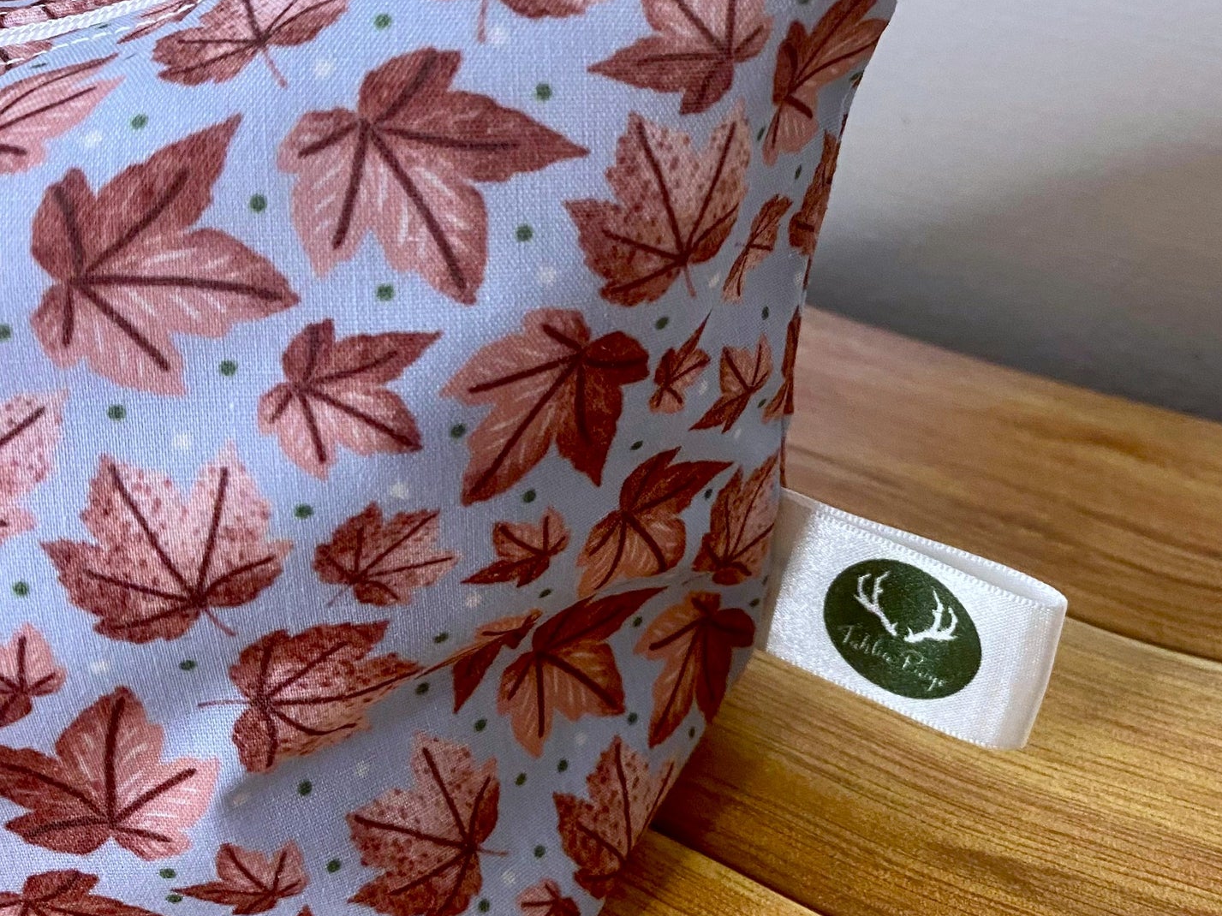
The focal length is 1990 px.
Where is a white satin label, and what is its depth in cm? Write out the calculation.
Location: (914, 623)
Endpoints: (777, 556), (1044, 687)
Span in the image = √((1044 - 777)² + (687 - 556)²) = 297 px
True span ≈ 3.9 cm
Distance = focal length × true span / span in the image = 1990 × 3.9 / 297 = 26.1 cm
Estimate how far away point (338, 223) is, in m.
0.215
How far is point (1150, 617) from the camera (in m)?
0.301
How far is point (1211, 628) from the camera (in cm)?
29.8
